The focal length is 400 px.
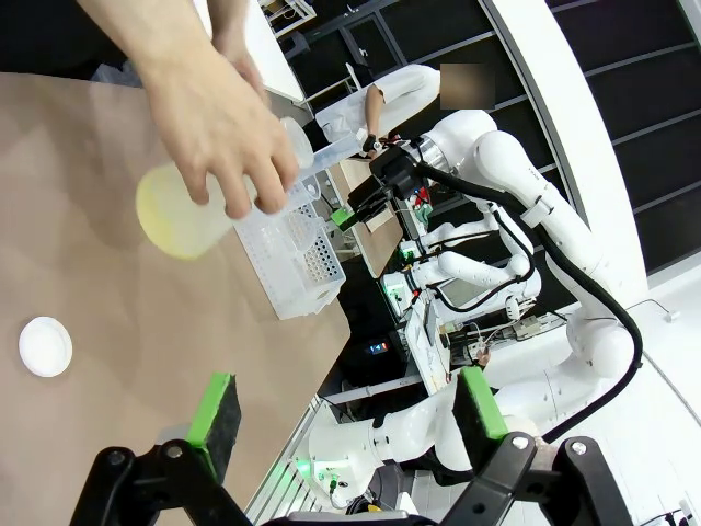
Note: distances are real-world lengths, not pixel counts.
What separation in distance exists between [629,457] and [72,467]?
3.13 m

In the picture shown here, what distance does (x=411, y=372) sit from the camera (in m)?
2.04

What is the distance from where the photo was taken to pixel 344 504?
79.9 cm

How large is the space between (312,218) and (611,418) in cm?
309.4

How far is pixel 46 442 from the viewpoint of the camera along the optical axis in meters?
0.24

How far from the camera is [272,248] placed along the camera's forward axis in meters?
0.65

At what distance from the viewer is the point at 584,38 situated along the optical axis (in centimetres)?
344.0

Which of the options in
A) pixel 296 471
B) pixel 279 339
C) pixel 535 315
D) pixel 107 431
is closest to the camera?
pixel 107 431

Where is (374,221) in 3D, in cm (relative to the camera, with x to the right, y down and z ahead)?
(12.7, -24.8, 203.5)

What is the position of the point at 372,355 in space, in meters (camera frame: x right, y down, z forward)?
(0.168, 0.614, 2.798)

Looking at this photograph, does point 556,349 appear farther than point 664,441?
Yes

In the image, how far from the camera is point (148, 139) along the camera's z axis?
0.51 meters

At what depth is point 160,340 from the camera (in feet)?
1.37

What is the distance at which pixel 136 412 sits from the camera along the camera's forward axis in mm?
346

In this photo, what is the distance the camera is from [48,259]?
1.009 ft

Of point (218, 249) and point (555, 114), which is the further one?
point (555, 114)

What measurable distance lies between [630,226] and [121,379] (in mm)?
5103

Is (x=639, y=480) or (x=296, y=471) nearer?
(x=296, y=471)

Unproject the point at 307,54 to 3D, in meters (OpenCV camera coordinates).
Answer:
(-0.558, -2.850, 4.692)

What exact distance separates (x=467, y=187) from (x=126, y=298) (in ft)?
1.70

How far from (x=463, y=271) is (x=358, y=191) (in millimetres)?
1239

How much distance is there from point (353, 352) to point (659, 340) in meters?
3.10

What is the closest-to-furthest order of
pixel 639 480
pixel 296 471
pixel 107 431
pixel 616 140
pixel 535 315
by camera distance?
pixel 107 431 < pixel 296 471 < pixel 639 480 < pixel 616 140 < pixel 535 315
